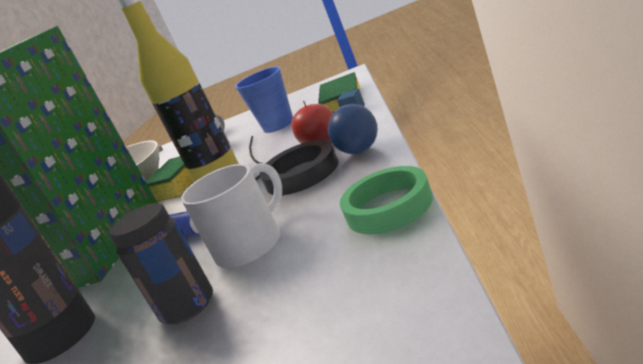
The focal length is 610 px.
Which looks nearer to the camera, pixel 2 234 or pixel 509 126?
pixel 2 234

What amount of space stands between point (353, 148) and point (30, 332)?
0.435 m

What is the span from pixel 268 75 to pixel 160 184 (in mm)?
282

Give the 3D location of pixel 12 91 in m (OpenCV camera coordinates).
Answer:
(-0.368, -0.108, 0.722)

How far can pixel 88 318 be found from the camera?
0.682 m

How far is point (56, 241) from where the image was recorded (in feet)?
2.489

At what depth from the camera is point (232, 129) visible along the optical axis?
116.9 cm

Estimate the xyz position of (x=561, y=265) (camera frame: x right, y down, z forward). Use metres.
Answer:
(0.503, 0.176, 1.294)

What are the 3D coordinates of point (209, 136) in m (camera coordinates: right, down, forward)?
(-0.164, -0.067, 0.896)

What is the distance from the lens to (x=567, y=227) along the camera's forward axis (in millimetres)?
1131

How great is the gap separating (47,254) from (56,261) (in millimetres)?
17

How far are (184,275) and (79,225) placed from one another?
244 mm

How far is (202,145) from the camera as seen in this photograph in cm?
89.4

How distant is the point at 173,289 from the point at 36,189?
25.5cm

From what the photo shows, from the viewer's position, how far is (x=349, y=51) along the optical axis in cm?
259.9

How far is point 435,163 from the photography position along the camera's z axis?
2.442m

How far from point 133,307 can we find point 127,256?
13.0cm

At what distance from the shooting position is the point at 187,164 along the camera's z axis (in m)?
0.915

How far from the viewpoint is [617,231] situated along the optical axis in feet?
2.863
